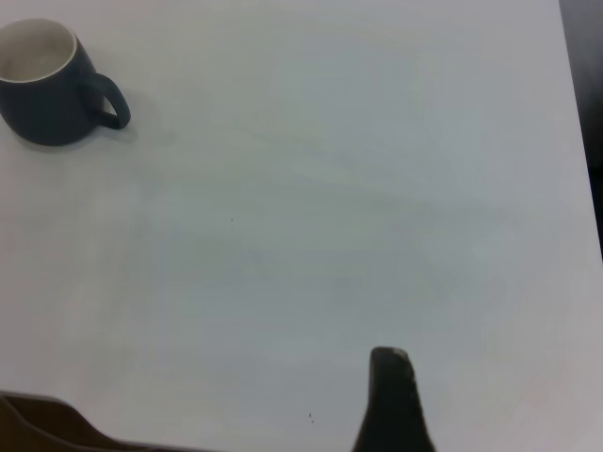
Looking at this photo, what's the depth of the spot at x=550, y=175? 22.1 inches or so.
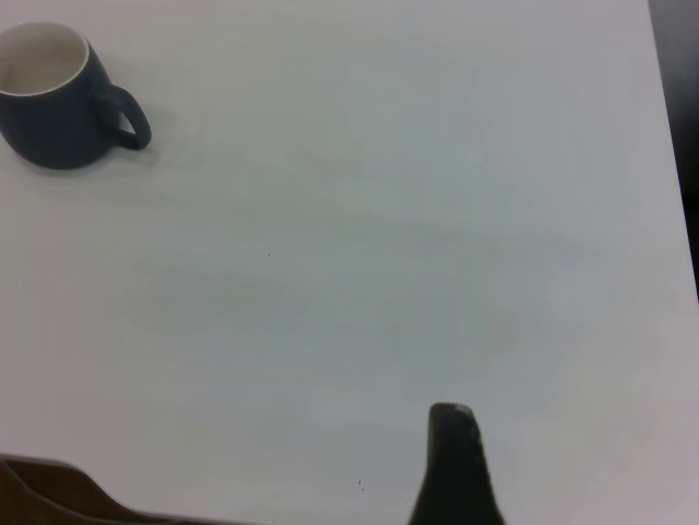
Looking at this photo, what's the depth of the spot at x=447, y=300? 20.2 inches or so.
